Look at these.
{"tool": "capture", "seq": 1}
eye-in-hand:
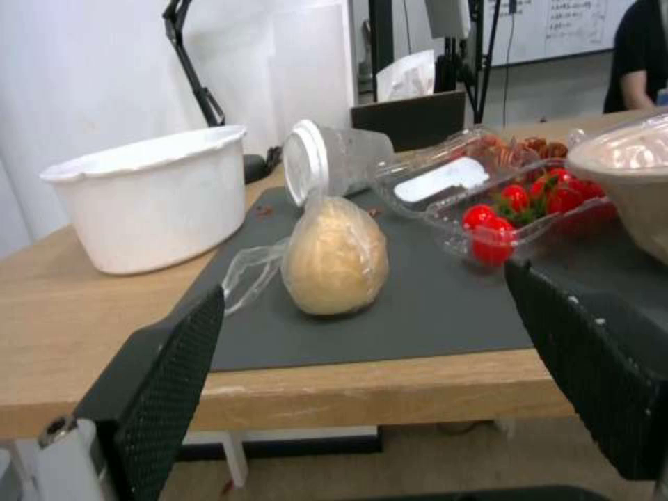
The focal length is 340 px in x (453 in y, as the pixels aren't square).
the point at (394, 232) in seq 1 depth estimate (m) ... 0.367
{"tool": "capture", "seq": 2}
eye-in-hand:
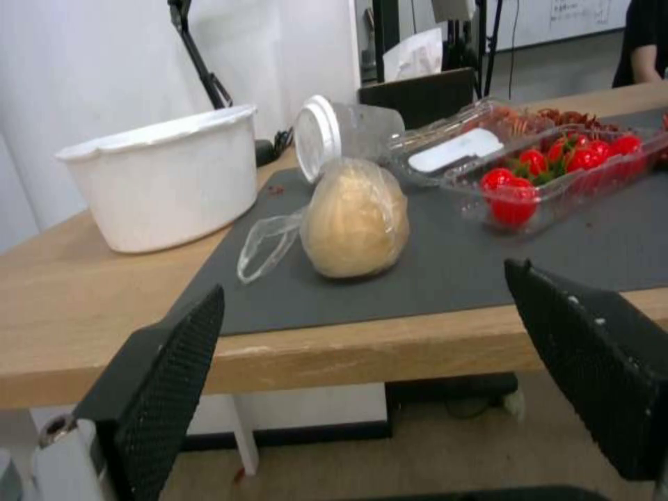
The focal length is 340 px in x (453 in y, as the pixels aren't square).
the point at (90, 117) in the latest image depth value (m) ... 0.822
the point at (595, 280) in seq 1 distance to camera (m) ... 0.247
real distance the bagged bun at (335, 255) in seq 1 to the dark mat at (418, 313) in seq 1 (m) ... 0.069
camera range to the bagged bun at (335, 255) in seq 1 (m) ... 0.236
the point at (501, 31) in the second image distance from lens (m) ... 2.251
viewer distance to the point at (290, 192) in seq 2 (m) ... 0.473
